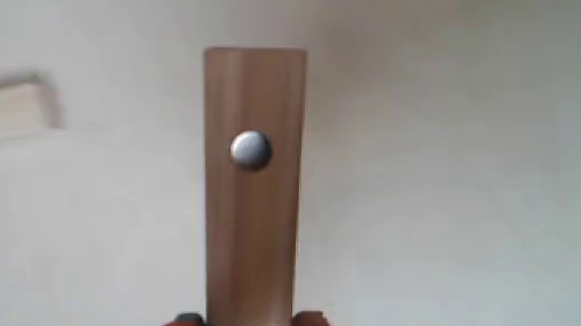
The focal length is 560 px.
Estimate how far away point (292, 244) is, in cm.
10.3
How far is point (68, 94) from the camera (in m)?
0.215
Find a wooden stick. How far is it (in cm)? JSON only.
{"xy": [254, 86], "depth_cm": 9.3}
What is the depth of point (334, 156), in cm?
18.3
